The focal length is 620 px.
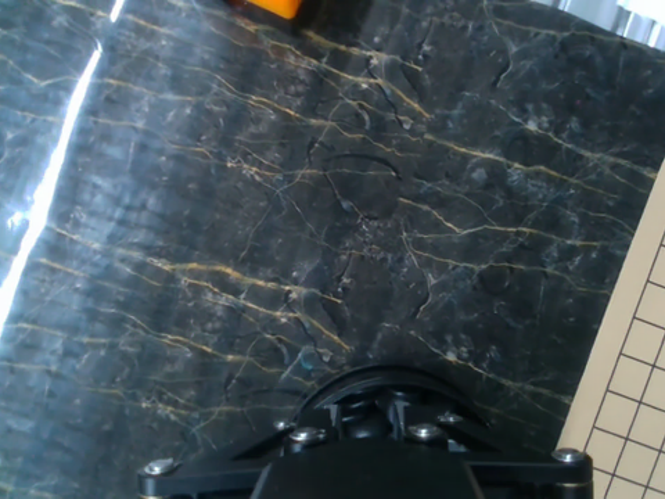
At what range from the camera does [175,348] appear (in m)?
0.374

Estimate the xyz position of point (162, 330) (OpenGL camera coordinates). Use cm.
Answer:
(-9.8, -4.7, -37.4)

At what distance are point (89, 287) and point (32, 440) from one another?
9.3 centimetres

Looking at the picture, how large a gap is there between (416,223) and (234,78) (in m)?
0.136

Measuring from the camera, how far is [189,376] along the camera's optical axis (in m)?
0.374

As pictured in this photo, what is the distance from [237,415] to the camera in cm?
37.5

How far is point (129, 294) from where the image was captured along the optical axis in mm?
373

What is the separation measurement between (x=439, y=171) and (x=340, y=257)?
79 millimetres

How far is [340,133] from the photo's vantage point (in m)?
0.371

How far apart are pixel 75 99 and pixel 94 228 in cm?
7.4

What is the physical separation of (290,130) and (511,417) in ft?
0.715

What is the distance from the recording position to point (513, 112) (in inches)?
14.59

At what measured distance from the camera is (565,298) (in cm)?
37.4

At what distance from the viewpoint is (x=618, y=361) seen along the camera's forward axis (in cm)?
37.4

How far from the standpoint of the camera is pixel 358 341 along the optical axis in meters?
0.374

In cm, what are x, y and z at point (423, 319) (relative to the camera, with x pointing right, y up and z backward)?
(5.5, -4.2, -37.4)

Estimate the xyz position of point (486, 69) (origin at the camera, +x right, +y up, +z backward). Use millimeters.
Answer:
(93, 108, -370)

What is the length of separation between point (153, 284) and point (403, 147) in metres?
0.168
